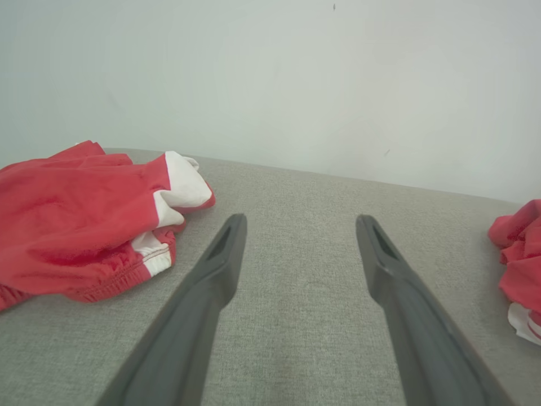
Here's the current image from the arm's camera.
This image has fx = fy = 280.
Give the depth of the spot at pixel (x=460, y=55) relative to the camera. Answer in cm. 50.2
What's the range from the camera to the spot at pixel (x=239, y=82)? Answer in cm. 54.0
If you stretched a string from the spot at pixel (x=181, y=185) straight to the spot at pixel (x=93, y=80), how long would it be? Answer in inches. 17.0
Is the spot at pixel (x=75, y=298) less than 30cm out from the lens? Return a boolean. true
